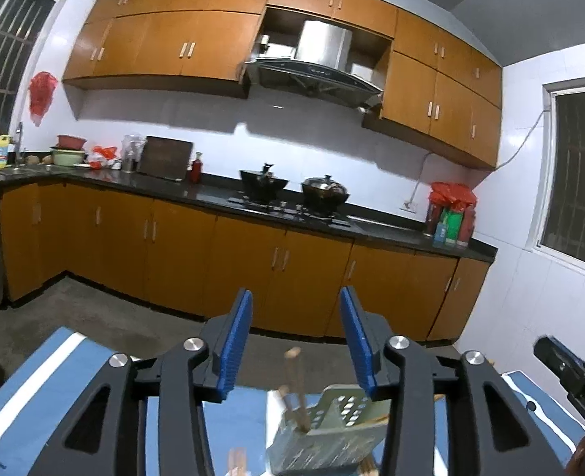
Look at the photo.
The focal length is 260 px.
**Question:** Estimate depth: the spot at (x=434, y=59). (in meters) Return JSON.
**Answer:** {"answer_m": 1.330}

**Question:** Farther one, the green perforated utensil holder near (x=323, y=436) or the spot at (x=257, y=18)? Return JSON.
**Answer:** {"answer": "spot at (x=257, y=18)"}

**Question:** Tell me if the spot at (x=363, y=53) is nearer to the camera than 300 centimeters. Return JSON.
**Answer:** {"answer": true}

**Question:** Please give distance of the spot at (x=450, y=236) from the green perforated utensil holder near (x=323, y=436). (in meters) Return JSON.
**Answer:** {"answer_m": 2.022}

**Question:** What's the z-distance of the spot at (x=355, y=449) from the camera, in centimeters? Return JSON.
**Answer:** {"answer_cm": 23.4}

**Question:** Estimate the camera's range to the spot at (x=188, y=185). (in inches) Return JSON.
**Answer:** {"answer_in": 63.0}

